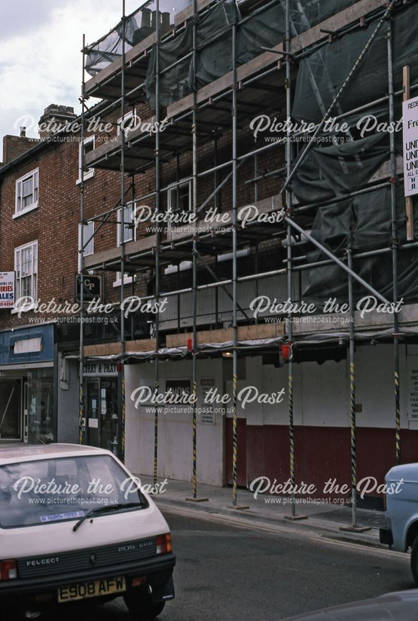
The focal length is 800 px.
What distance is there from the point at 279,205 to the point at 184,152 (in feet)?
19.7

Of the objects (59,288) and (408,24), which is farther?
(59,288)

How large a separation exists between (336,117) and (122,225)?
6.69 m

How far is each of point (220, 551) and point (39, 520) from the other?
4262 mm

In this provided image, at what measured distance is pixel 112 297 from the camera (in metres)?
21.7

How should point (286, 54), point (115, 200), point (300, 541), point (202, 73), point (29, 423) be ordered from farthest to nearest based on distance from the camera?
point (29, 423)
point (115, 200)
point (202, 73)
point (286, 54)
point (300, 541)

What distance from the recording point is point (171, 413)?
18484 millimetres

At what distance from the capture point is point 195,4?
15.8 metres

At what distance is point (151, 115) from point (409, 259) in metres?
10.7

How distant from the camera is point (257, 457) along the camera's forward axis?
51.5ft

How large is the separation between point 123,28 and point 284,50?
21.1 ft

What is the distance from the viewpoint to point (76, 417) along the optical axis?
24.1m

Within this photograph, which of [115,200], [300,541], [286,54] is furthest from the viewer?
[115,200]

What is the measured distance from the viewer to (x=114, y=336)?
20.6 meters

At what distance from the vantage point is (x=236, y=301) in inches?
613

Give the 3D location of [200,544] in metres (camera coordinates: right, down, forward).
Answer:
(-0.12, 3.13, 10.71)

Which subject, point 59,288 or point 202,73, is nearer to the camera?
point 202,73

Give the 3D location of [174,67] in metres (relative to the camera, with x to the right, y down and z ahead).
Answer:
(-0.70, -5.00, 16.56)

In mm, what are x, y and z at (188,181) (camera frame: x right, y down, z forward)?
(-472, -2966, 18484)

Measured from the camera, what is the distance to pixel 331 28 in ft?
42.1

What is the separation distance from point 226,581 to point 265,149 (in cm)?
766

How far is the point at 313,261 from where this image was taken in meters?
12.9

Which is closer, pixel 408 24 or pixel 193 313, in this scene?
pixel 408 24
